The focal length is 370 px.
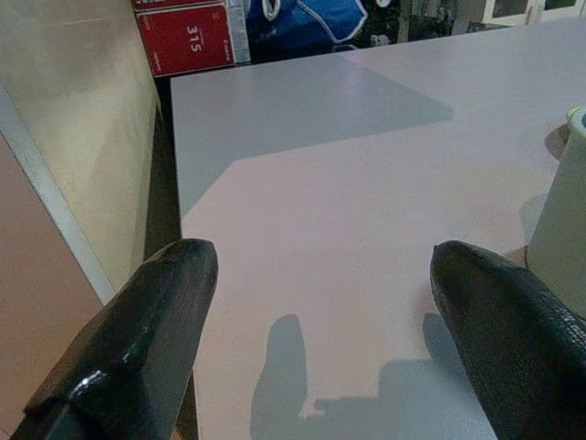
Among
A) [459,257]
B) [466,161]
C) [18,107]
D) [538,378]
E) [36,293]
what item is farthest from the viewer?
[466,161]

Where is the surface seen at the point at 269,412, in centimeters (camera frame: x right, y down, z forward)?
(-1.3, 8.3, 16.2)

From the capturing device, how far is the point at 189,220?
287mm

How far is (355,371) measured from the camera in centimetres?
17.2

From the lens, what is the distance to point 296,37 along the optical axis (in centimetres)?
79.1

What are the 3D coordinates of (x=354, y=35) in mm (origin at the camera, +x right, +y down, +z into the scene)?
(127, -423, 844)

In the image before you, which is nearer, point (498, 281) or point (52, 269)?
point (498, 281)

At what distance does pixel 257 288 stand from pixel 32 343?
13.1 cm

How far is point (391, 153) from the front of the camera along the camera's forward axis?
34.4cm

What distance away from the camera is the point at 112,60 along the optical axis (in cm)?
38.5

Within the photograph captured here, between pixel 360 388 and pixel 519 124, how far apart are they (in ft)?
1.081

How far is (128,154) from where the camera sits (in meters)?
0.355

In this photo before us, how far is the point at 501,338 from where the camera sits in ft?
0.236

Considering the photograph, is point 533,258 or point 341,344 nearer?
point 341,344

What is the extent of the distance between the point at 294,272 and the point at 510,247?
0.438 ft

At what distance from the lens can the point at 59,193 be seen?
18.8cm

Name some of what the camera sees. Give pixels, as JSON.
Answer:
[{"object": "mug", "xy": [563, 228]}]
